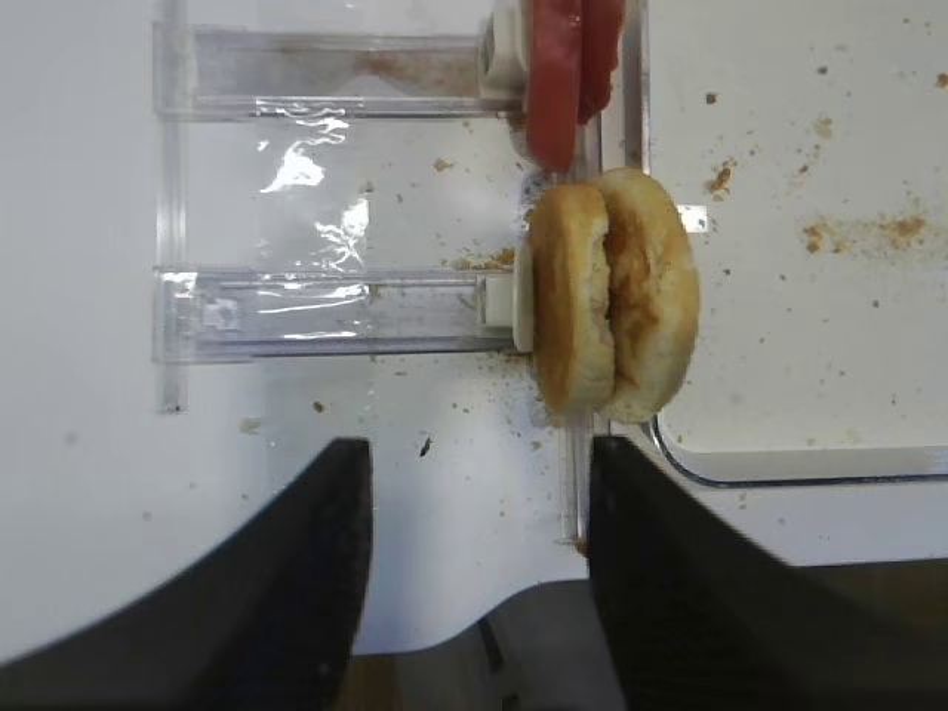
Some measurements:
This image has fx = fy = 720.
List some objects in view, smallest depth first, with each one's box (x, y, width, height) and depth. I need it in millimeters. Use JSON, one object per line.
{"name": "bread bun", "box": [597, 167, 102, 257], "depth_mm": 220}
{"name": "bread bun", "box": [529, 185, 86, 228], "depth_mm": 234}
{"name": "white tray", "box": [644, 0, 304, 486], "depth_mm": 327}

